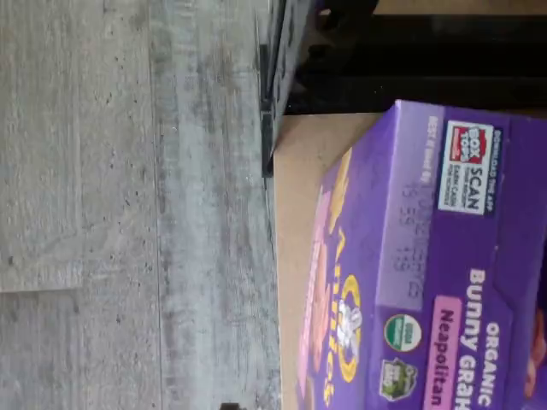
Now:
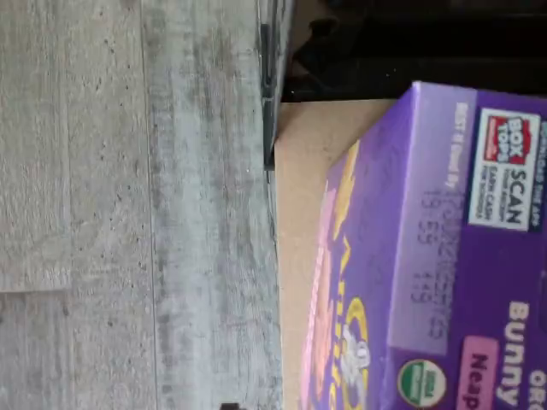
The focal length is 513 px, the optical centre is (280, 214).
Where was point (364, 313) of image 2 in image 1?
[357, 286]
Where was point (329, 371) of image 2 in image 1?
[326, 343]
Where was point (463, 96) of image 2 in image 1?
[434, 111]
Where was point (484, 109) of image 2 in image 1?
[450, 121]
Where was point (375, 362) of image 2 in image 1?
[366, 320]
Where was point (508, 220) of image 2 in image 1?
[468, 206]
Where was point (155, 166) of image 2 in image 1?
[161, 174]
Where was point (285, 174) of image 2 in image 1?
[283, 180]
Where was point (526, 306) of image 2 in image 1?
[483, 272]
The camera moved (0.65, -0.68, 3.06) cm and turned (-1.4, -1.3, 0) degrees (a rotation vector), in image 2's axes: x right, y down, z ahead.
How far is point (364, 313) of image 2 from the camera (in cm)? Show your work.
Match in image 1: (357, 286)
Lens distortion: small
With the camera's turn undone = (357, 286) rotated by (1.4, 1.3, 0) degrees = (369, 273)
Shift in y = 273 − 313 = -40 px
Pixels from centre = 273 − 214 = 59 px
Depth = (focal length × move down − pixels from centre × move ahead) / shift = (513 × (-0.68) − 59 × 3.06) / (-40) = (-348.84 − 180.54) / (-40) = -529.38 / (-40) = 13.2 cm
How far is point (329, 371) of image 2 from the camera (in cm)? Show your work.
Match in image 1: (326, 343)
Lens distortion: small
With the camera's turn undone = (326, 343) rotated by (1.4, 1.3, 0) degrees = (337, 330)
Shift in y = 330 − 371 = -41 px
Pixels from centre = 330 − 214 = 116 px
Depth = (focal length × move down − pixels from centre × move ahead) / shift = (513 × (-0.68) − 116 × 3.06) / (-41) = (-348.84 − 354.96) / (-41) = -703.8 / (-41) = 17.2 cm
